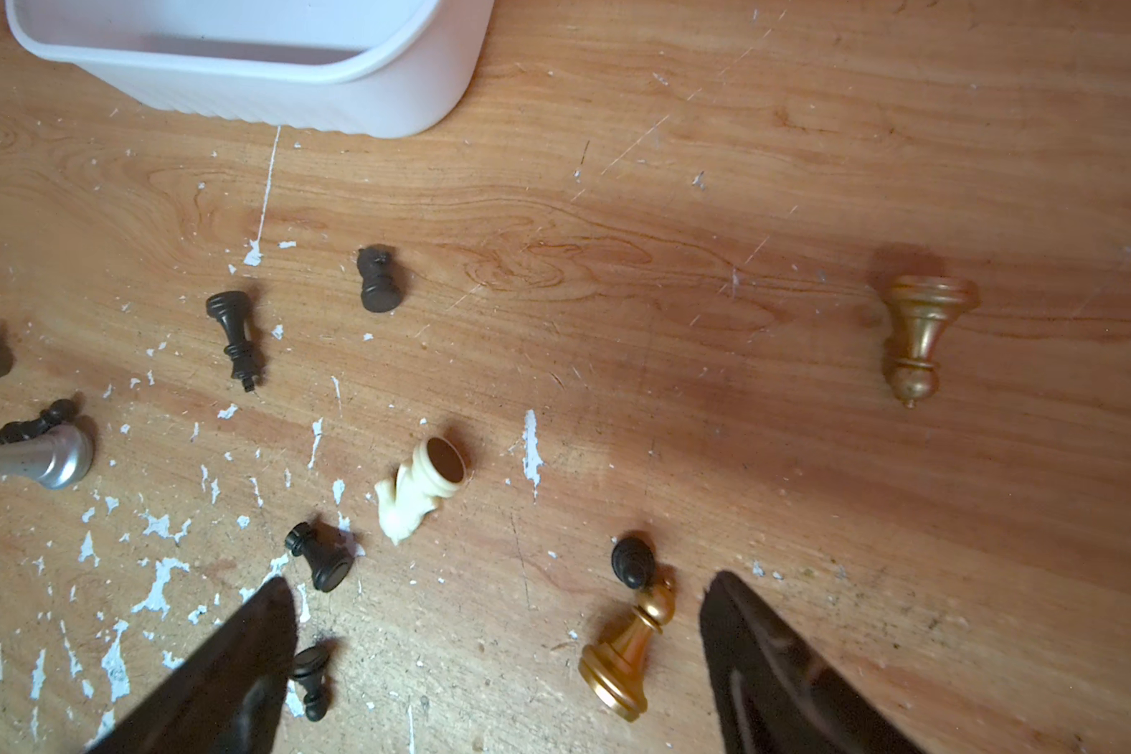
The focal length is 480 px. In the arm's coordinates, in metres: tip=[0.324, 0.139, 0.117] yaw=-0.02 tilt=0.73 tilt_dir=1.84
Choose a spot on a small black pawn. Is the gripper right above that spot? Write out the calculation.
Small black pawn: pixel (328, 559)
Going straight down, the gripper lands at: (569, 524)
Error right in the image ≈ -0.100 m
Error up in the image ≈ -0.015 m
Image right, in the arm's axes = (cos(yaw), sin(yaw)) = (cos(-0.02), sin(-0.02)) = (1.000, -0.020)
Image up, in the arm's axes = (-sin(yaw), cos(yaw)) = (0.020, 1.000)
Move = error right × image right + error up × image up = -0.100 × (1.000, -0.020) + (-0.015) × (0.020, 1.000) = (-0.100, -0.013) m
New position = tip + move = (0.324, 0.139) + (-0.100, -0.013) = (0.224, 0.126) m
Length of the move = √((-0.100)² + (-0.013)²) = 0.101 m
Lined up (within 0.02 m)? 0.101 ≥ 0.02, so no
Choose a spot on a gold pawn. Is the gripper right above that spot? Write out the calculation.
Gold pawn: pixel (926, 302)
Going straight down, the gripper lands at: (569, 524)
Error right in the image ≈ 0.124 m
Error up in the image ≈ 0.072 m
Image right, in the arm's axes = (cos(yaw), sin(yaw)) = (cos(-0.02), sin(-0.02)) = (1.000, -0.020)
Image up, in the arm's axes = (-sin(yaw), cos(yaw)) = (0.020, 1.000)
Move = error right × image right + error up × image up = 0.124 × (1.000, -0.020) + 0.072 × (0.020, 1.000) = (0.125, 0.070) m
New position = tip + move = (0.324, 0.139) + (0.125, 0.070) = (0.449, 0.209) m
Length of the move = √(0.125² + 0.070²) = 0.143 m
Lined up (within 0.02 m)? 0.143 ≥ 0.02, so no
